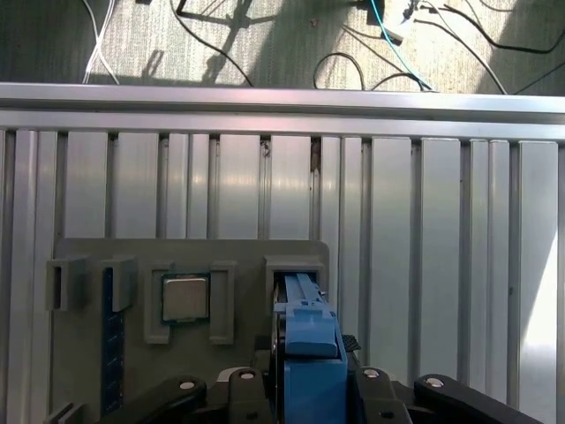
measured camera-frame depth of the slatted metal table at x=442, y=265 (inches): 10.9
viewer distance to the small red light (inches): Can't see any small red light.
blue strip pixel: x=110, y=353
